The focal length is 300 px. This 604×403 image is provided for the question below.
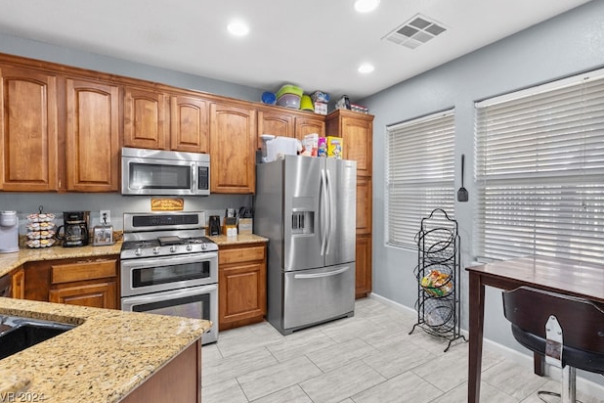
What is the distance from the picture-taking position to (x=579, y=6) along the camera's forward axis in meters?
2.05

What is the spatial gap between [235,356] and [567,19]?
3561mm

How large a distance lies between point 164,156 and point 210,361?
1.83 m

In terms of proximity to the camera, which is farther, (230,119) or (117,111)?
(230,119)

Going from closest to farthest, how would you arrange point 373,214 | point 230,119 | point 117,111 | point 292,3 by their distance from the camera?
point 292,3 → point 117,111 → point 230,119 → point 373,214

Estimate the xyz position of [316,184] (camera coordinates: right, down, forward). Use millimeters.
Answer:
(144, -174, 3011)

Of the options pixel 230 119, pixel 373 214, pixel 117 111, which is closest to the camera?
pixel 117 111

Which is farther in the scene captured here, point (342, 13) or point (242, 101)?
point (242, 101)

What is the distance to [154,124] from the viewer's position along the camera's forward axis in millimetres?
2801

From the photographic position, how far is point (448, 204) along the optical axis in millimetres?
2990

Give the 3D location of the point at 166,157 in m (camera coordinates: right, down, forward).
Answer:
(-1.27, -0.41, 2.79)

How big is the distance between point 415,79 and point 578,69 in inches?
56.4

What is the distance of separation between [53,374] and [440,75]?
346 centimetres

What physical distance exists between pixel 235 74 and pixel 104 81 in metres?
1.23

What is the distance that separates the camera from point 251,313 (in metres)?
3.00

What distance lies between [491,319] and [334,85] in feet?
9.41

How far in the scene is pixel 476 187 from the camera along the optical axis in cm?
271

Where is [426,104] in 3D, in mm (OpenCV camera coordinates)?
(1320, -1030, 3141)

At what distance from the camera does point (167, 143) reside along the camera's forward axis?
286 cm

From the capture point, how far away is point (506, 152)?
8.25ft

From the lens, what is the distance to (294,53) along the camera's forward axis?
8.95 feet

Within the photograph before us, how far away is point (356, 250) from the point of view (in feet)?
12.2

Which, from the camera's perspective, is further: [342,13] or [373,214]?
[373,214]
